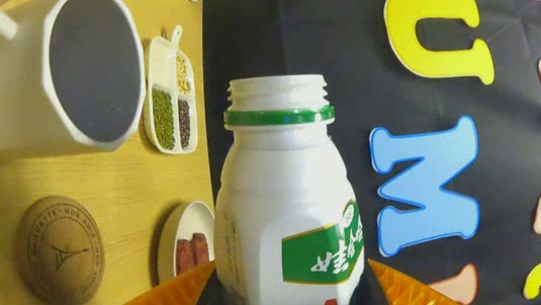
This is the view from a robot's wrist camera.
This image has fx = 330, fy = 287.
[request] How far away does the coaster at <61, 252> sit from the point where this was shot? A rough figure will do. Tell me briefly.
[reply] I'd say 210 mm.
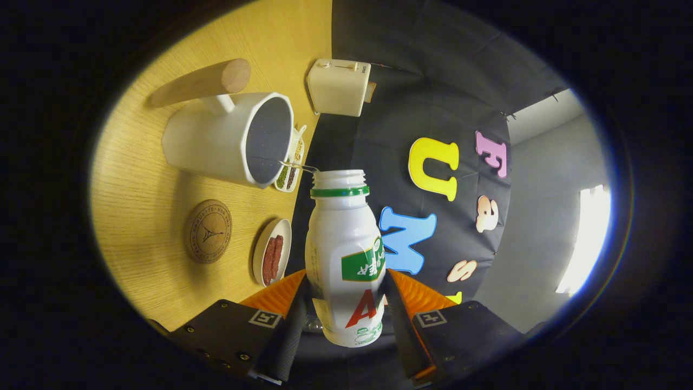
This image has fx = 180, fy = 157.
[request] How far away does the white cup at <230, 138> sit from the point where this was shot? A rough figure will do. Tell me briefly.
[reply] I'd say 92 mm.
